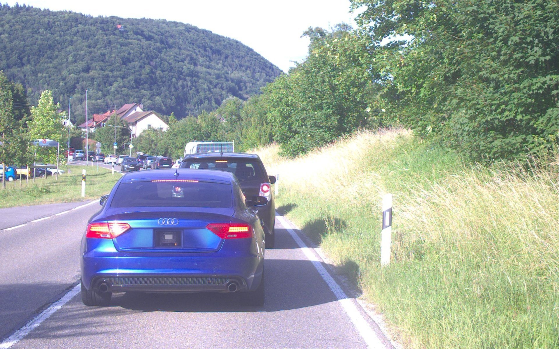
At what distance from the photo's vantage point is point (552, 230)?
479 inches

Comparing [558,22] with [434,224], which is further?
[558,22]

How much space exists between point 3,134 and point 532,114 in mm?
46989

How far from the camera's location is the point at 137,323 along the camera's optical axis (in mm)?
9260

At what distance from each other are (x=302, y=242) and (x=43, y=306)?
8.54 metres

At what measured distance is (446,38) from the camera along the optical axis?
23379 millimetres

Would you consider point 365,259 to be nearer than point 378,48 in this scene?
Yes

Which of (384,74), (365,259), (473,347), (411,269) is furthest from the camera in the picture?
(384,74)

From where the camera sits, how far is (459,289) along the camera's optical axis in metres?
9.31

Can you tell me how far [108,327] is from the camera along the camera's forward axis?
29.4 feet

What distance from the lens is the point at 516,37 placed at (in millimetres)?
19844

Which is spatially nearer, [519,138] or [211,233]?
[211,233]

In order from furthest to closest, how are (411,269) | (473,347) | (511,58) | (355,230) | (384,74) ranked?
(384,74), (511,58), (355,230), (411,269), (473,347)

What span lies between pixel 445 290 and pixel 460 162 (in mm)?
16190

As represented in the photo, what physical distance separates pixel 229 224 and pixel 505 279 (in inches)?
108

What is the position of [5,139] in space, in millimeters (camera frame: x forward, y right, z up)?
(61739, -16850, 1919)

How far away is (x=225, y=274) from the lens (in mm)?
9096

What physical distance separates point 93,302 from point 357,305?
2.74m

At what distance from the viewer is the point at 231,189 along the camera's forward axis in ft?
30.6

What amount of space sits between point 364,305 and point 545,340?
3564 millimetres

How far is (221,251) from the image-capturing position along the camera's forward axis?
9.16 meters

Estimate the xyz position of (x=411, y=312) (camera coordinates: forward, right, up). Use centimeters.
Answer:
(905, 121, -128)

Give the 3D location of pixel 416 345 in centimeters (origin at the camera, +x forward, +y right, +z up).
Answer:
(802, 112, -140)
